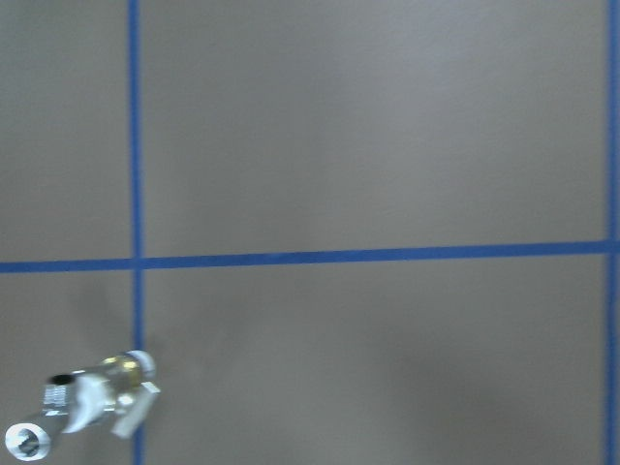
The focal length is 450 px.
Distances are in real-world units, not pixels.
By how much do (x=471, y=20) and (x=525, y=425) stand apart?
13.59 inches

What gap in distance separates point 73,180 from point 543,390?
436mm

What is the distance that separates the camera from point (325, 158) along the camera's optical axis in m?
0.376

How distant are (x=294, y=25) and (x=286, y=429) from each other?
34.2 centimetres

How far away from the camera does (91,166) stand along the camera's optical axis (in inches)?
14.80

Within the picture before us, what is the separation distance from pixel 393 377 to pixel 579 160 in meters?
0.240

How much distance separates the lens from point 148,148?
0.376 metres

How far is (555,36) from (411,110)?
13.6 cm

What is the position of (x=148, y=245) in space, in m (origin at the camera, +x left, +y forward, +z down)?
(0.136, 0.377, 0.012)

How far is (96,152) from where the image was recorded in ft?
1.232

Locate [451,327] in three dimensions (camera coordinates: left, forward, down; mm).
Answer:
(-120, 378, 82)

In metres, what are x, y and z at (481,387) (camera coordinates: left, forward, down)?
(-0.145, 0.378, 0.132)

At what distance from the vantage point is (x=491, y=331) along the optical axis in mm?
377

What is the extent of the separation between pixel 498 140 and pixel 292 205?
181mm

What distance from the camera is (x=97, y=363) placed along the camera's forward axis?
38.0 centimetres

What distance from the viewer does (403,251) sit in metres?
0.377

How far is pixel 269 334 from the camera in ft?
1.239

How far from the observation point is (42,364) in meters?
0.378
